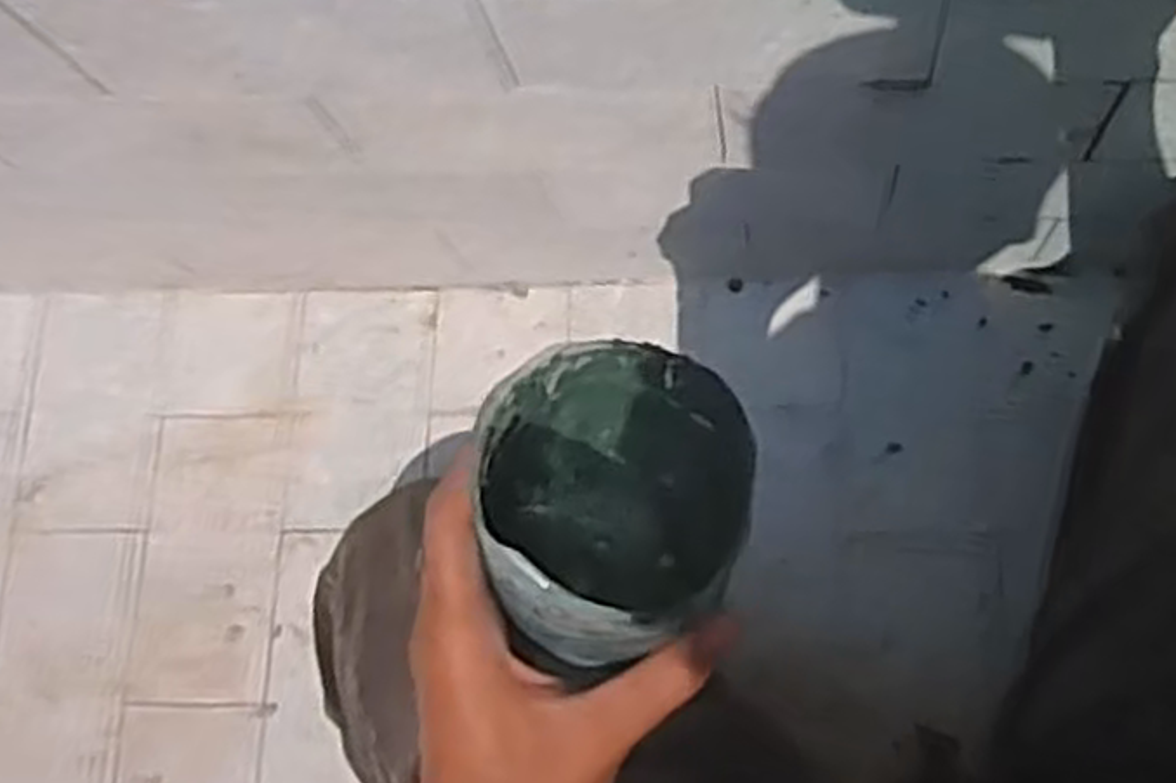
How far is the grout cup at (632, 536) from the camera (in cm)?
40.6
